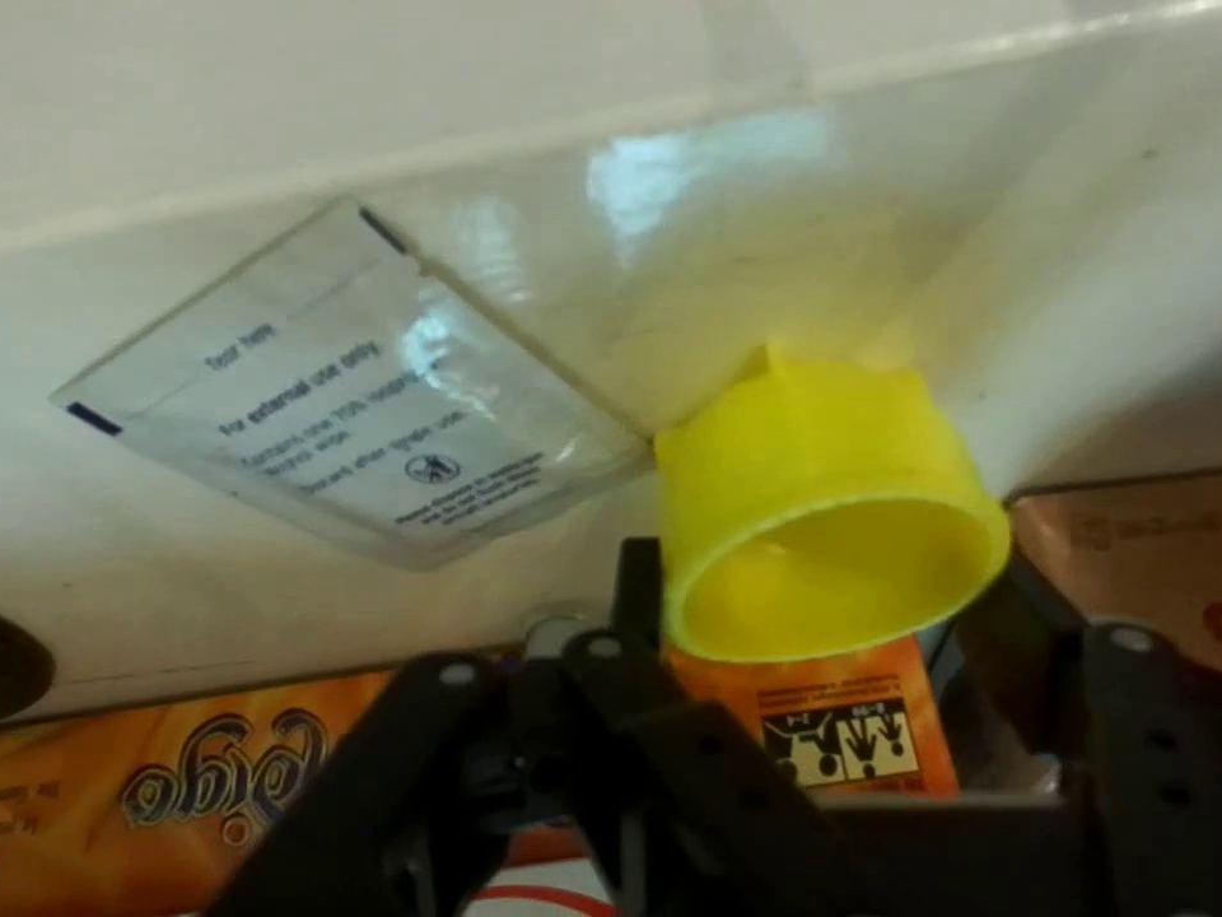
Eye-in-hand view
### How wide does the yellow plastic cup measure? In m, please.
Somewhere near 0.049 meters.

